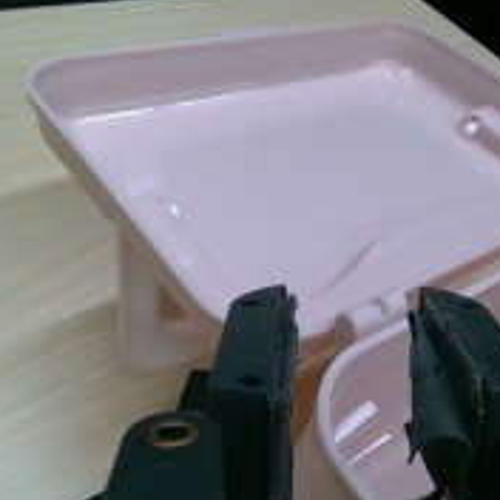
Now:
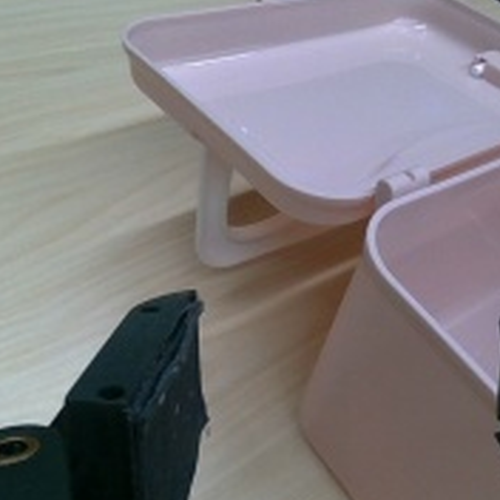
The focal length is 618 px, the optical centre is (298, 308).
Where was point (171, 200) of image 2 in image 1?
[104, 278]
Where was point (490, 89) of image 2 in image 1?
[484, 155]
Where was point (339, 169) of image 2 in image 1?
[295, 267]
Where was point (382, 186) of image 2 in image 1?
[343, 320]
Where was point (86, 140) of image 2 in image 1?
[7, 202]
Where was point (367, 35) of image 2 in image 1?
[341, 86]
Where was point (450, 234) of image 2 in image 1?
hidden
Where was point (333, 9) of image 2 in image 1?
[300, 57]
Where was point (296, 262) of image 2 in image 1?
hidden
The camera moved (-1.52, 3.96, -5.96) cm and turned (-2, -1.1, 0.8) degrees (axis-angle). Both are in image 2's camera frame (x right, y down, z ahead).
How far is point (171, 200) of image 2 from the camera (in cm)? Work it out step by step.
In image 1: (104, 278)
Lens distortion: small
Corrected for the turn = (104, 278) rotated by (2, 1.1, -0.8) degrees = (116, 259)
Disparity in y = 259 - 200 = 59 px
Pixels from centre = 259 - 308 = -49 px
Depth = (focal length × move down - pixels from centre × move ahead) / disparity = (618 × 3.96 - (-49) × (-5.96)) / 59 = (2447.28 - 292.04) / 59 = 2155.24 / 59 = 36.5 cm
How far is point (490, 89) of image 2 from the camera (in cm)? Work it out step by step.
In image 1: (484, 155)
Lens distortion: small
Corrected for the turn = (484, 155) rotated by (2, 1.1, -0.8) degrees = (496, 128)
Disparity in y = 128 - 89 = 39 px
Pixels from centre = 128 - 308 = -180 px
Depth = (focal length × move down - pixels from centre × move ahead) / disparity = (618 × 3.96 - (-180) × (-5.96)) / 39 = (2447.28 - 1072.8) / 39 = 1374.48 / 39 = 35.2 cm
